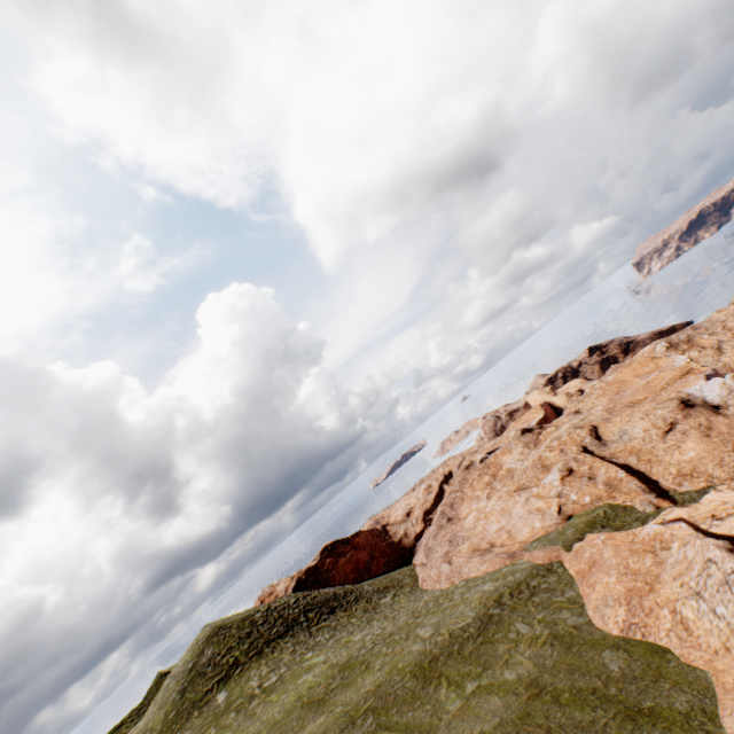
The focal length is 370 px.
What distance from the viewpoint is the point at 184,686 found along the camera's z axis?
31578 mm

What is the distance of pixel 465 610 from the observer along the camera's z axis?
2225cm

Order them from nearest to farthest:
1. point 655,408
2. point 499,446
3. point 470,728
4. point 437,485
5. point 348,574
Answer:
point 470,728
point 655,408
point 348,574
point 499,446
point 437,485

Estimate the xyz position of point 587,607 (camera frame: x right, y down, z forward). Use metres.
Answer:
(10.45, 11.38, 17.38)

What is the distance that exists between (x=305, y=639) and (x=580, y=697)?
26.8m

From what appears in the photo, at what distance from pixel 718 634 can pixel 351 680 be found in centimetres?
1770

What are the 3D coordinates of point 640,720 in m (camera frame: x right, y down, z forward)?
(7.96, 10.30, 10.68)

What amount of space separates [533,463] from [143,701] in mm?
58321

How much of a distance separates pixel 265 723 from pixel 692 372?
46.2m

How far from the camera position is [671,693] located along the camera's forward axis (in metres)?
11.2

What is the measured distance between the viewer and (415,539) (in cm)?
5962

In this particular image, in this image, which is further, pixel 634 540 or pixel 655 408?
pixel 655 408

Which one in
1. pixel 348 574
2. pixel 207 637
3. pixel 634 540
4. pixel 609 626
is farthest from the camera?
pixel 348 574

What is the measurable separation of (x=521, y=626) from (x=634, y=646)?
5.84 metres

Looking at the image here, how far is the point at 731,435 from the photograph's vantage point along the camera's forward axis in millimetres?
25703

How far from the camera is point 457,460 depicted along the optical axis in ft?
258

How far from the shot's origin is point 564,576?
2117 cm

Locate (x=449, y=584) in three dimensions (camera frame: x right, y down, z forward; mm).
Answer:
(6941, 18395, 31062)

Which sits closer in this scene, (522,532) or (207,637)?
(522,532)

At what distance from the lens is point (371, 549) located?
5553 centimetres

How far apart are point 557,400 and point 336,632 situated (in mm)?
64626

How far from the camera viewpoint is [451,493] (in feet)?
182

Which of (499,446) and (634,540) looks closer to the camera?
(634,540)
